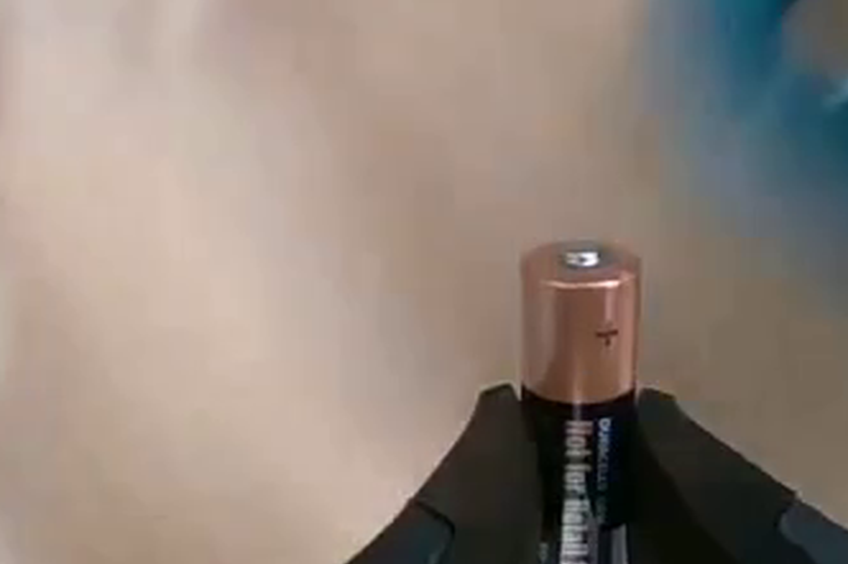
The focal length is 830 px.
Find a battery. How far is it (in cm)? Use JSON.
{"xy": [583, 274], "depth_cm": 8.7}
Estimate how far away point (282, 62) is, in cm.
18.1
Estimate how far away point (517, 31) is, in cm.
16.9
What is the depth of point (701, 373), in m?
0.164
